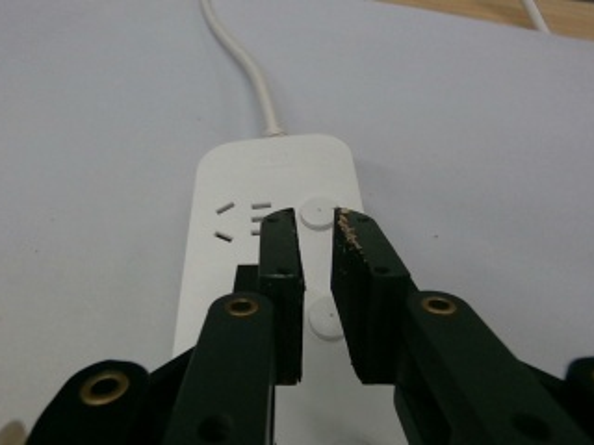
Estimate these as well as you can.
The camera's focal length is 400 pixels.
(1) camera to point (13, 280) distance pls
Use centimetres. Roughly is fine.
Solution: 18 centimetres
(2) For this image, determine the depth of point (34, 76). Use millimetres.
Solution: 292 millimetres
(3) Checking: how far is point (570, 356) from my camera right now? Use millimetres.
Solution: 144 millimetres
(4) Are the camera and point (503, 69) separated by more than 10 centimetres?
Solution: yes
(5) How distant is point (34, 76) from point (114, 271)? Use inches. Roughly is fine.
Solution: 8 inches
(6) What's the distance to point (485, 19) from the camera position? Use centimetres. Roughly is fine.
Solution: 31 centimetres
